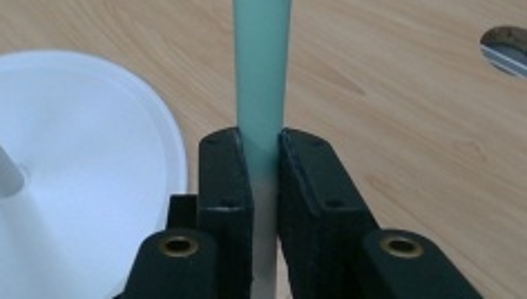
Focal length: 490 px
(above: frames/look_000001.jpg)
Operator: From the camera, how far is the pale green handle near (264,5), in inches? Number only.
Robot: 3.2
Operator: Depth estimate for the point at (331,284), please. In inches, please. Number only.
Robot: 3.2
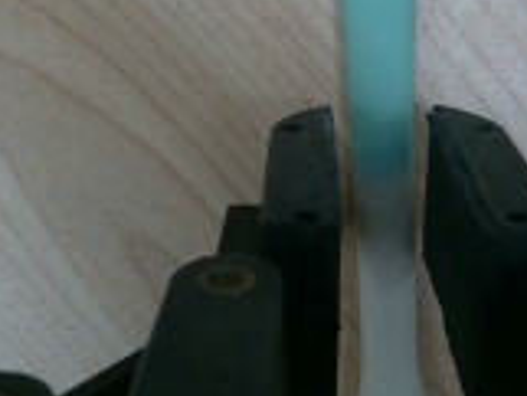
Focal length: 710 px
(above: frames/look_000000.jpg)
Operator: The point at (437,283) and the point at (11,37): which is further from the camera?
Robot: point at (11,37)
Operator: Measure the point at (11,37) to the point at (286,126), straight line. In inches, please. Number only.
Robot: 1.9
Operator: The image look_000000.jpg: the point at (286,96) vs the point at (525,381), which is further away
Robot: point at (286,96)
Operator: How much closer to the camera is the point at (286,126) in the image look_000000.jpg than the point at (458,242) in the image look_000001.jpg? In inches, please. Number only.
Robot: 7.0
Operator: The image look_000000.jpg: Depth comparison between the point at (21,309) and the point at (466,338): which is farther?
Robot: point at (21,309)
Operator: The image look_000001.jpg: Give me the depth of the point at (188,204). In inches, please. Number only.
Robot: 3.6
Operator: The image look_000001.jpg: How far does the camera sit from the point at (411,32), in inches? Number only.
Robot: 14.2
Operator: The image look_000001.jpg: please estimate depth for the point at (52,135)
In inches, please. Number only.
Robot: 11.3
